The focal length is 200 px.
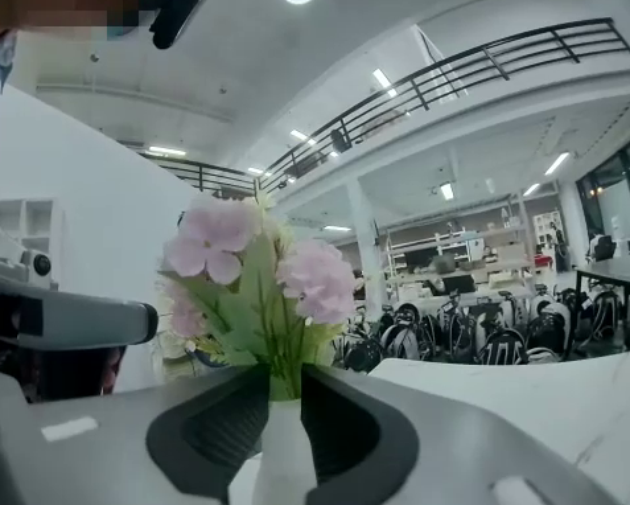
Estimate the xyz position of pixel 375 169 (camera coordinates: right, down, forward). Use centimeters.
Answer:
(89.9, -120.7, 280.5)

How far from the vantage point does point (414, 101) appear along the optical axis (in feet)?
8.686

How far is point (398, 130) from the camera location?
7.953 feet

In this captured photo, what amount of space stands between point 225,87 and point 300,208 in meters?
3.649

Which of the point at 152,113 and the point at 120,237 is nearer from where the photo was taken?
the point at 120,237

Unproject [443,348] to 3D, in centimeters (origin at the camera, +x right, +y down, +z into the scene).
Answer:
(125.0, 88.8, 164.4)

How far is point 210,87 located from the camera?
12.214 feet

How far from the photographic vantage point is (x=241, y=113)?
4768 millimetres

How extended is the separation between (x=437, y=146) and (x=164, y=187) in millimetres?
3387

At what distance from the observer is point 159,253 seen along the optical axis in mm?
1625

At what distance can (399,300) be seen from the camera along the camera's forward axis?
312.9 cm

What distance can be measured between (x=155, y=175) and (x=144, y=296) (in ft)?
4.454

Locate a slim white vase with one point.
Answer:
(279, 488)

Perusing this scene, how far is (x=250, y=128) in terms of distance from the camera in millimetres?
4799

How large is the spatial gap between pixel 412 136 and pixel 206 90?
482.2 cm

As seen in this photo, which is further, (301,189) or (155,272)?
(301,189)

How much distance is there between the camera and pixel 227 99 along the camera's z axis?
423.3 cm

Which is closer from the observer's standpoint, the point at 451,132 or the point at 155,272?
the point at 155,272
